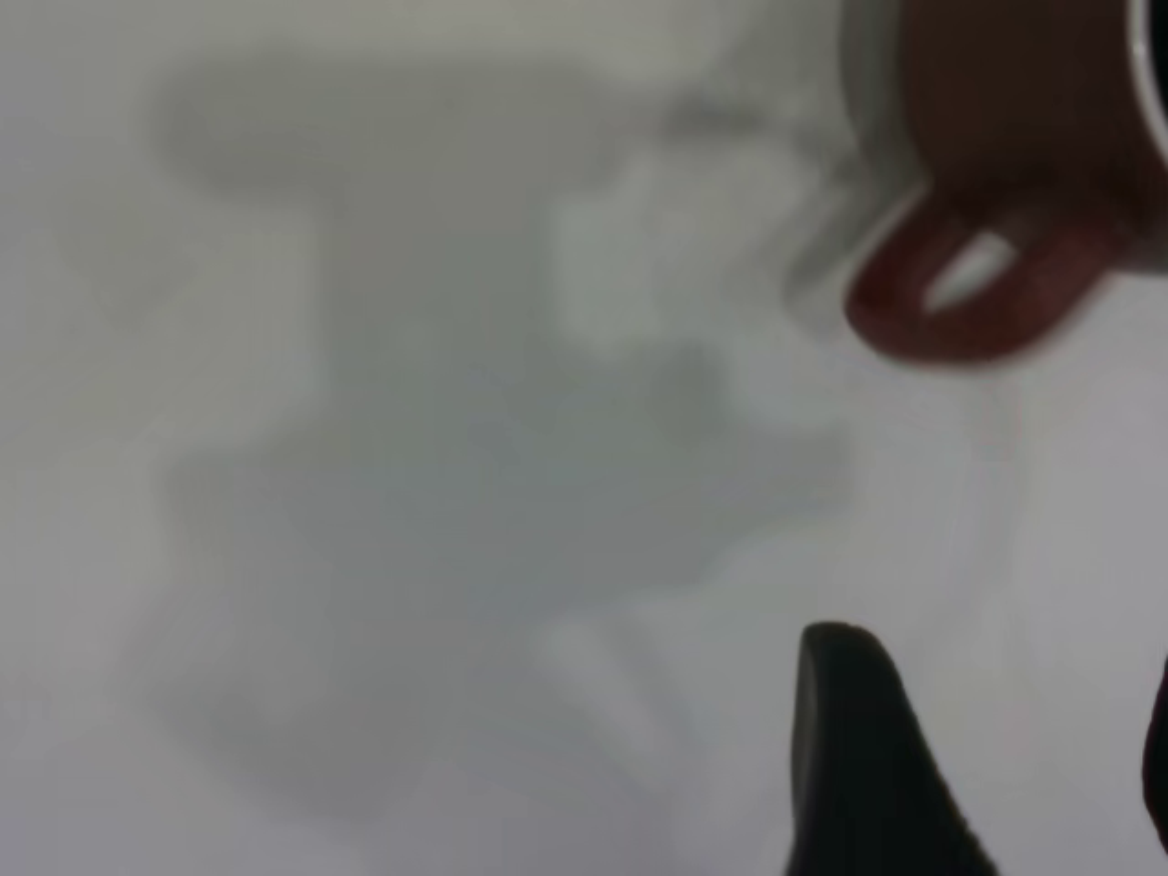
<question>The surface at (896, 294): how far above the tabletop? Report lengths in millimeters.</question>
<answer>27 mm.</answer>
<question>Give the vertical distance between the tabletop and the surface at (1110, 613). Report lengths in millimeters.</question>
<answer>0 mm.</answer>
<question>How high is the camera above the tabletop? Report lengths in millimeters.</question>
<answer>262 mm.</answer>
